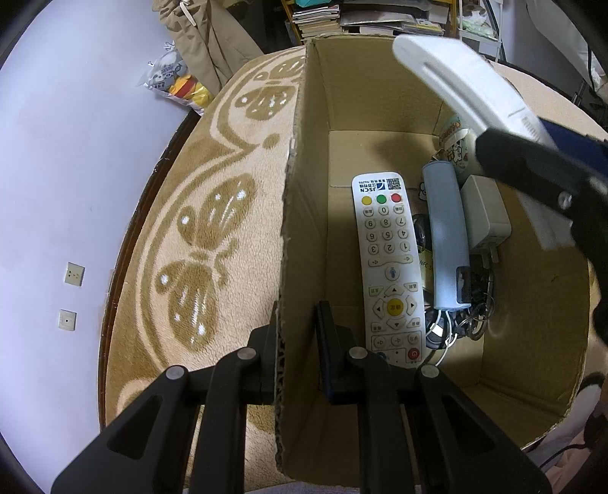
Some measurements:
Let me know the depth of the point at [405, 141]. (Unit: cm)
19.1 cm
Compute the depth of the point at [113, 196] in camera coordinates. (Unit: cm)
73.9 cm
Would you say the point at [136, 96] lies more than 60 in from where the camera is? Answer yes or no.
no
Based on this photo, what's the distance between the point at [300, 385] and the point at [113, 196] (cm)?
106.1 cm
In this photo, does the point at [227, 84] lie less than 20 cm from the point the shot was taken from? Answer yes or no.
no
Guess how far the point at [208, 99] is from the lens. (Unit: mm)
833 mm
